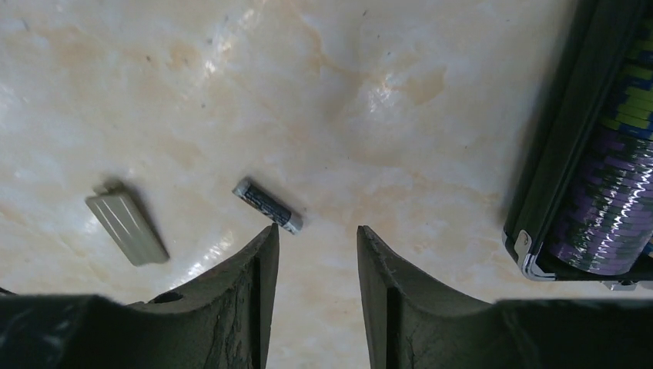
the dark grey battery left-right offset (m):
0.031 to the left
depth of the dark grey battery (m):
0.183
